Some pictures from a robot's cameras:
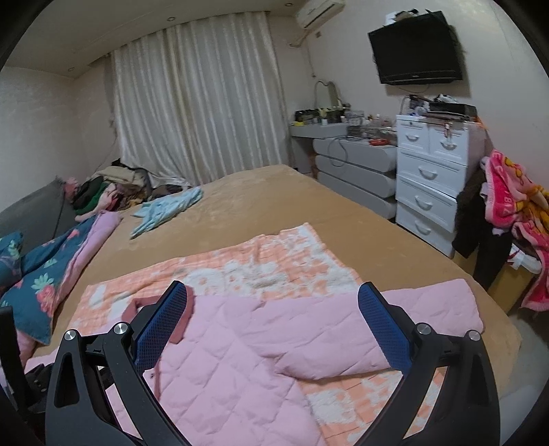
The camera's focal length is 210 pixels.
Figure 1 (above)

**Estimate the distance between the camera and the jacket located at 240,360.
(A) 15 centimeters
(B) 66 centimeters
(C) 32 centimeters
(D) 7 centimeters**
C

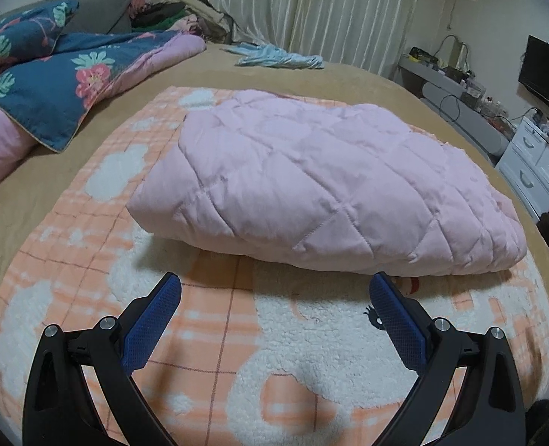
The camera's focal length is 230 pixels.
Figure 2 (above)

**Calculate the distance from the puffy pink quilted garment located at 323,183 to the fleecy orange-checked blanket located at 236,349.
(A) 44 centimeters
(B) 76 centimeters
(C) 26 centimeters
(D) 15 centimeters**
D

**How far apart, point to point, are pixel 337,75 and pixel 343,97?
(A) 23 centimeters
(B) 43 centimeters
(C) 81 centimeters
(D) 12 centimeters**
B

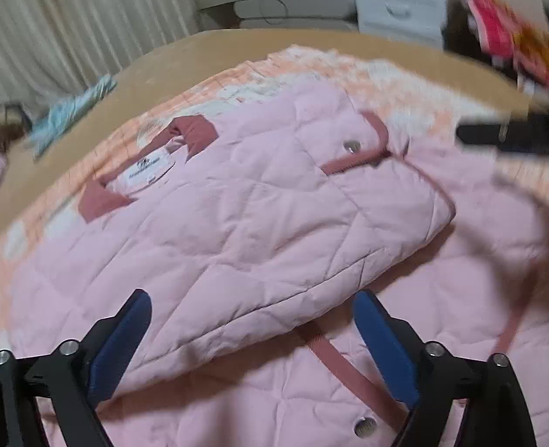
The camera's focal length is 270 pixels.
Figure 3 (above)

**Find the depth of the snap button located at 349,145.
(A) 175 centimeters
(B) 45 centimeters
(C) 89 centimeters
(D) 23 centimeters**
D

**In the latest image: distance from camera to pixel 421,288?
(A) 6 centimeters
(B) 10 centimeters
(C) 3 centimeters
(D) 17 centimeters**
D

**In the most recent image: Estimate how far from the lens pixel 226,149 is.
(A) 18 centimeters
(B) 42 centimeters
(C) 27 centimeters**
C

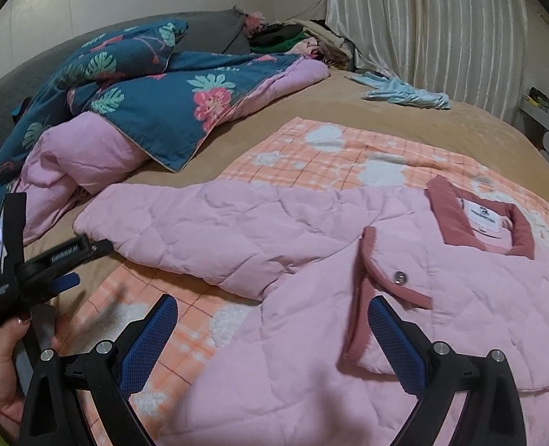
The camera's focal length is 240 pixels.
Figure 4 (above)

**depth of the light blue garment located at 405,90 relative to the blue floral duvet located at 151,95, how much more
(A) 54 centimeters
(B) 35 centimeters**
B

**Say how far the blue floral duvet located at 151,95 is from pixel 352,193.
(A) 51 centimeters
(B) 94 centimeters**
A

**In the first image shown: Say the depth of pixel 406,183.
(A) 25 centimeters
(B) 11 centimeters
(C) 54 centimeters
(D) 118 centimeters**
D

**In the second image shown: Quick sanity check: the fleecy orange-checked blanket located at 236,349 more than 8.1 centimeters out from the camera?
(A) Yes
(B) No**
A

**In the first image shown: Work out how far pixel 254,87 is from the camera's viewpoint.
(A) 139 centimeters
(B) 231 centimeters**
B

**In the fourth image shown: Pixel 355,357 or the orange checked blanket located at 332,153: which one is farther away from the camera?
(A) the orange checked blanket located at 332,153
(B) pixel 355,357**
A

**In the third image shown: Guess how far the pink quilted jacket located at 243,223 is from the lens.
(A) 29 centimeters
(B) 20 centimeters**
B

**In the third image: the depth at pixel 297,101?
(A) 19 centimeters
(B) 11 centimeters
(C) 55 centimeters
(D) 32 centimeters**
D

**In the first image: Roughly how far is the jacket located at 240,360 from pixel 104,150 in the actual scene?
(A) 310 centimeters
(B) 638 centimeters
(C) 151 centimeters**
A

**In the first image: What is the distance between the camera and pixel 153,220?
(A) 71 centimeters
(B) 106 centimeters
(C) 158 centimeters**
B

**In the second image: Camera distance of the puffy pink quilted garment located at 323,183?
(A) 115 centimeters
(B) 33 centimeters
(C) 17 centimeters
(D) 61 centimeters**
C

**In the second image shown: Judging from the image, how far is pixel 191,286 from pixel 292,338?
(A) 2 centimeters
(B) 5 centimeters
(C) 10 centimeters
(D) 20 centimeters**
C

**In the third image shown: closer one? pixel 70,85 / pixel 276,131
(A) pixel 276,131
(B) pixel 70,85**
A

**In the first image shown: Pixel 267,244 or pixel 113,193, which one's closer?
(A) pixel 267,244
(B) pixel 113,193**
A

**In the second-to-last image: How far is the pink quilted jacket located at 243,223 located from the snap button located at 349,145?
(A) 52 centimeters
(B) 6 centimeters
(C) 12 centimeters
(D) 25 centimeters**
C

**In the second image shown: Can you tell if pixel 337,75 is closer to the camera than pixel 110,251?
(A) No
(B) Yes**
A

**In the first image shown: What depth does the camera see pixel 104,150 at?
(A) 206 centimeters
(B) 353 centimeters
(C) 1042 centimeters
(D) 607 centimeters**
A

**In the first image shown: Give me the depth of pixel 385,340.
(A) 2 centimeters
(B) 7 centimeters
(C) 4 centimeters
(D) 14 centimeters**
B

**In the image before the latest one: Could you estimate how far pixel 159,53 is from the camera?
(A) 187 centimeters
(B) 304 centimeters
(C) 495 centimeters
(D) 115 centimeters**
D

